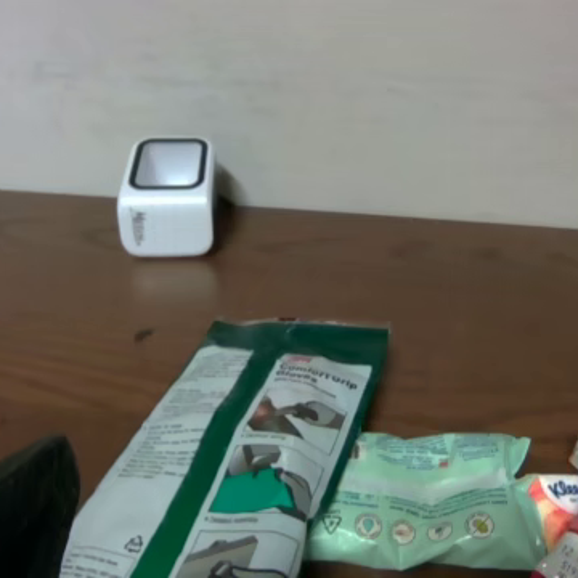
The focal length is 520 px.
If a sideways scanning beam hits the package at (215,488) after the pale green packet at (429,506), is it travelling toward the left or right?
left
Rejecting the object shown lower in the frame, which of the white barcode scanner or the pale green packet at (429,506) would be chosen?
the white barcode scanner
Is the list [the pale green packet at (429,506), the white barcode scanner] already sorted by image x from largest to smallest, with x growing rightward?
yes
Which would a tape measure from the camera show a bigger reading for, the pale green packet at (429,506) or the white barcode scanner?
the white barcode scanner
If you ran a tape measure from the lens to each object, which of the pale green packet at (429,506) or the white barcode scanner would give the smaller reading?
the pale green packet
Suppose a toy car drives from the white barcode scanner straight to the photo's right side. Does it have to cross the middle of the photo?
yes
